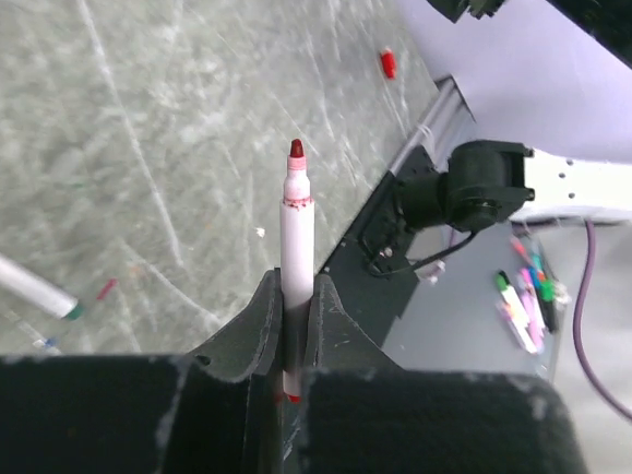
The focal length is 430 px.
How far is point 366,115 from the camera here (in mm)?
518

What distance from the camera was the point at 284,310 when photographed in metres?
0.11

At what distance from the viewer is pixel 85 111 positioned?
292 millimetres

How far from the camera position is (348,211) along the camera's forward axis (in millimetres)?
469

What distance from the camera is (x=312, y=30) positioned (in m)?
0.47

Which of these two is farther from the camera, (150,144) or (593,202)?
(593,202)

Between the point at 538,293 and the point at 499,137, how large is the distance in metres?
0.30

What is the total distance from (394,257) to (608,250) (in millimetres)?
632

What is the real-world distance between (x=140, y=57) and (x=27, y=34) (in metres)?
0.07

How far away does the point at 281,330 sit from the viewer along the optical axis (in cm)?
9.3

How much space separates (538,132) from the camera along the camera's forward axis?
0.69 meters

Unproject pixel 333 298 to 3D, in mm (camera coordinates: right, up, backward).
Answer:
(5, -17, -117)

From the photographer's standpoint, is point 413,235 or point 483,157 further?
point 413,235

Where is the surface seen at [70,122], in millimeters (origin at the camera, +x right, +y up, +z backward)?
(-164, 76, -285)

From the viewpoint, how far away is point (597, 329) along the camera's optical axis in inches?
40.00

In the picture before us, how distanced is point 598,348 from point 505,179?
35.51 inches

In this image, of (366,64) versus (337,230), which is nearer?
(337,230)
